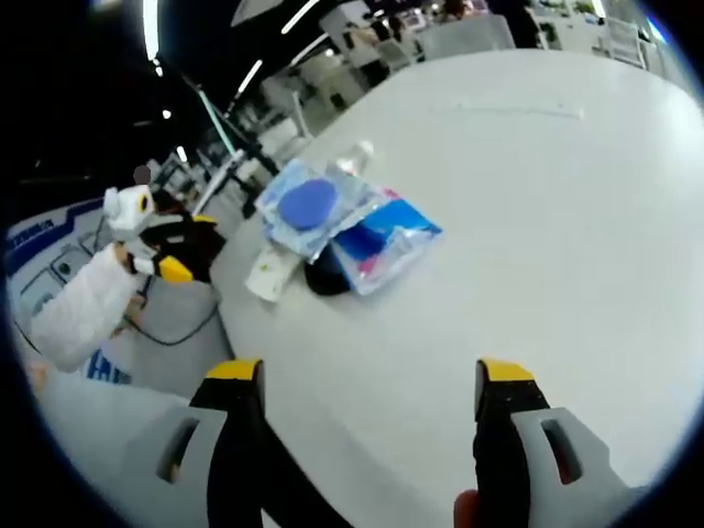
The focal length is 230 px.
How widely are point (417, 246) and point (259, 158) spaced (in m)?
0.73

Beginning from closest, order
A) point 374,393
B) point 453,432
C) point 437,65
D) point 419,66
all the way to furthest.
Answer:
point 453,432
point 374,393
point 437,65
point 419,66

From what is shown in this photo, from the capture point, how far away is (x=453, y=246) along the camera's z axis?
0.21 meters

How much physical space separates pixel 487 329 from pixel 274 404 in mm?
235

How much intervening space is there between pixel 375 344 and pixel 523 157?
0.27m

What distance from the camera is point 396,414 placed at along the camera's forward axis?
0.501 ft

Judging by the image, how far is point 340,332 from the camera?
0.742ft

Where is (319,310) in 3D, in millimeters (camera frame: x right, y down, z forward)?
(-51, 59, 258)

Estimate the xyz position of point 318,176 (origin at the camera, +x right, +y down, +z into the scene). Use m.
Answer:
(-0.062, -0.112, 0.299)

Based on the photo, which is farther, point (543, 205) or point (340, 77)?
point (340, 77)

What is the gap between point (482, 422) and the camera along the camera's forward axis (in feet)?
0.21

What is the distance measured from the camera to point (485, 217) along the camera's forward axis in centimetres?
20.7

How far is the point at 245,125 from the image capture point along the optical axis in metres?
3.83

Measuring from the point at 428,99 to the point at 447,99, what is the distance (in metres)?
0.06

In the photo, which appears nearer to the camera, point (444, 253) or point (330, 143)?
point (444, 253)

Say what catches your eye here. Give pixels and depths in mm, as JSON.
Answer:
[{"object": "cup", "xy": [270, 272], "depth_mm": 278}, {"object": "blue packet", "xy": [385, 237], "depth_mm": 212}]

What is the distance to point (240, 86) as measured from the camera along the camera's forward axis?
3.27m

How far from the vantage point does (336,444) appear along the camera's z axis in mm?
158
